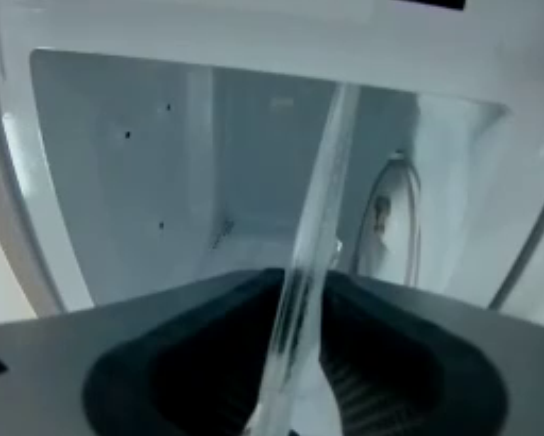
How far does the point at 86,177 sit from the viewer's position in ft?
0.502

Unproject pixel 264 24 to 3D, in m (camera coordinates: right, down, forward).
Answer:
(-0.003, -0.050, 0.073)

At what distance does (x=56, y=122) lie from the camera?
117 mm

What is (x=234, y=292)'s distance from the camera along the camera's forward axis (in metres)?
0.098

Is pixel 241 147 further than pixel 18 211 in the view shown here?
Yes

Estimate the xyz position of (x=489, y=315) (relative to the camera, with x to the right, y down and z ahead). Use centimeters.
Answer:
(5.1, 2.7, 7.2)

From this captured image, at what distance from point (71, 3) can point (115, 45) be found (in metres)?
0.020

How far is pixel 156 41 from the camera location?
8.0cm

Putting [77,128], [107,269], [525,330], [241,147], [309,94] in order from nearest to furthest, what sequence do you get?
[525,330]
[77,128]
[107,269]
[309,94]
[241,147]

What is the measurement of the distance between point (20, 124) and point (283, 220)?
0.338 metres

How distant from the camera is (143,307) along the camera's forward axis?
0.081 metres

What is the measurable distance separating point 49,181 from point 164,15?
0.300 ft

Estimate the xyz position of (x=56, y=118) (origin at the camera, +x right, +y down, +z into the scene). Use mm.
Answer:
(-90, -35, 117)

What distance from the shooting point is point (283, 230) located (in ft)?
1.384

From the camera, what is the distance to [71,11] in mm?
76

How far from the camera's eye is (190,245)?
0.352 meters

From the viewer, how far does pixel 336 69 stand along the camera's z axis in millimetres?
92

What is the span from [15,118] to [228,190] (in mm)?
302

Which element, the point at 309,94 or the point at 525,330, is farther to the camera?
the point at 309,94

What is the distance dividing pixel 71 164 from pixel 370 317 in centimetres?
13.7

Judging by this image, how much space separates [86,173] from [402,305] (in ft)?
0.491

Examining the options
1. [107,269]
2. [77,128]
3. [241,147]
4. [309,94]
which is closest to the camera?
[77,128]
